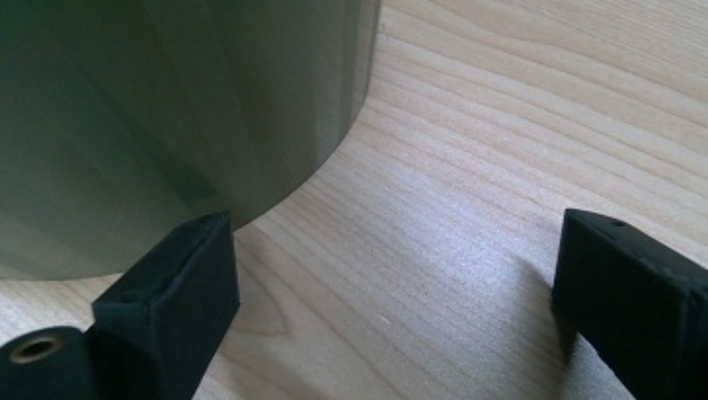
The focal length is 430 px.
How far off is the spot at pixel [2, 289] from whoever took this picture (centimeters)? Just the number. 10.4
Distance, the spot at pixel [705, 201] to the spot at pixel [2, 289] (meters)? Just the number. 0.183
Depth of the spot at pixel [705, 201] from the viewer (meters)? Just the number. 0.113
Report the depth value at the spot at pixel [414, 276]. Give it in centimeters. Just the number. 10.5
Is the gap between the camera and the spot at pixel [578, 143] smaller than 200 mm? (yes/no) yes
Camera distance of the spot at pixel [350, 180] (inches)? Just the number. 4.7
